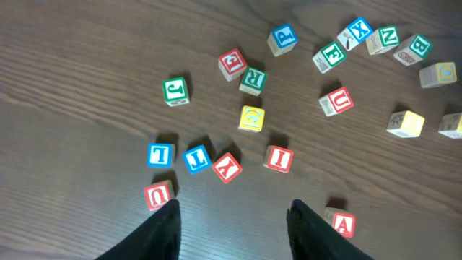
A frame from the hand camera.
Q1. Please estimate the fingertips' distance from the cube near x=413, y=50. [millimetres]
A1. About 396 mm

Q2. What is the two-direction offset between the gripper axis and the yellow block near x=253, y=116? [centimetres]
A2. 2.8 cm right, 5.1 cm down

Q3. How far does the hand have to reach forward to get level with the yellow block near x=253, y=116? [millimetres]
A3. About 224 mm

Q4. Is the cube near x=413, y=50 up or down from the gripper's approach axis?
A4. Up

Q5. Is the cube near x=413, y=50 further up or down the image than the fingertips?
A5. Up

